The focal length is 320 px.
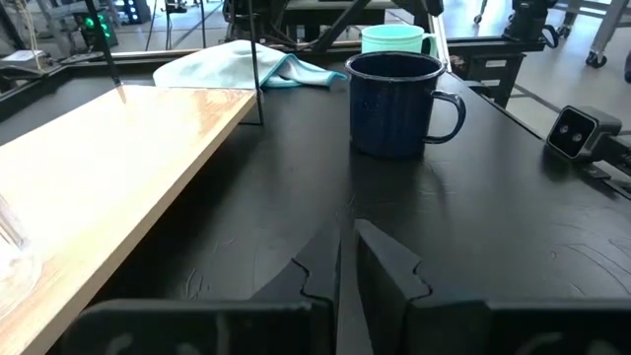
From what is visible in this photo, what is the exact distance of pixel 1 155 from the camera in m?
0.299

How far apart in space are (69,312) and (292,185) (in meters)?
0.196

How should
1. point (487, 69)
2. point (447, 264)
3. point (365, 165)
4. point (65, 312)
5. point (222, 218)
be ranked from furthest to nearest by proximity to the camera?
point (487, 69)
point (365, 165)
point (222, 218)
point (447, 264)
point (65, 312)

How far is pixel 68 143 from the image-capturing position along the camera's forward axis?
31.7 cm

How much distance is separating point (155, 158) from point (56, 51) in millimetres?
4994

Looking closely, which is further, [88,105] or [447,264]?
[88,105]

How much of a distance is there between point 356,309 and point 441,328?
6.79 inches

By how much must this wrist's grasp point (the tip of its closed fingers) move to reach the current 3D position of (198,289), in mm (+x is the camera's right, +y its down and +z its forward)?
(-93, 57, 112)

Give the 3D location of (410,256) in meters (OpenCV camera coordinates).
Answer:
(0.022, 0.018, 0.076)

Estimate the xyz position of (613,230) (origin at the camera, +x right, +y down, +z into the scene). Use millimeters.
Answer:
(246, 41, 263)

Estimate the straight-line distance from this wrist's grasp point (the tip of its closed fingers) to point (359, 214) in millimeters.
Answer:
177

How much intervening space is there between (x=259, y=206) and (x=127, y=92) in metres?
0.285

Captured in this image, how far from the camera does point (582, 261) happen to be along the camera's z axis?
0.237 metres

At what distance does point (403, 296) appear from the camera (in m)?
0.061

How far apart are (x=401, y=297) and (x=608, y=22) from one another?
3.779 m

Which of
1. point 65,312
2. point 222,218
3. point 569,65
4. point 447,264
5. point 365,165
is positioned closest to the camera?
point 65,312

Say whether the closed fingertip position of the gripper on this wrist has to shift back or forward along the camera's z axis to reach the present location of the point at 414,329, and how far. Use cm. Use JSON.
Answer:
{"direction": "back", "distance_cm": 5.3}

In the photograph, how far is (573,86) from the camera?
2.325m

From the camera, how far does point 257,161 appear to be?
35.7cm

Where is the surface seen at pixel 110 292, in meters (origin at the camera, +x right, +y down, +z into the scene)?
(-0.145, 0.078, 0.221)

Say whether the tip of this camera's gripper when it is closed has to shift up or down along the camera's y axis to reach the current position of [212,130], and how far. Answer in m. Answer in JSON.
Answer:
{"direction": "up", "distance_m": 0.071}

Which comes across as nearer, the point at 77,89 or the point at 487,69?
the point at 77,89

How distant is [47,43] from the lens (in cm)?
387.7

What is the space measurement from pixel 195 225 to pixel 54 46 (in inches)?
200.18

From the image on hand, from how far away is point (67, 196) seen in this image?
9.63 inches

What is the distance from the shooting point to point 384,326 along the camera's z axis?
0.242 feet

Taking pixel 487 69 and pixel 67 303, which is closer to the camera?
pixel 67 303
